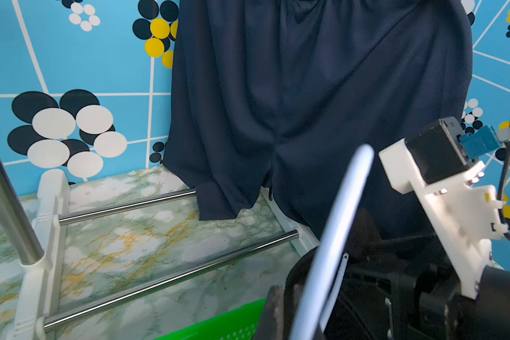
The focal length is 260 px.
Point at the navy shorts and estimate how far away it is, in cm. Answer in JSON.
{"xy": [323, 59], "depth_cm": 31.9}
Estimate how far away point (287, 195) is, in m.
0.47
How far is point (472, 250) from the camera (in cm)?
14.9
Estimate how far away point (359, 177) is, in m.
0.08
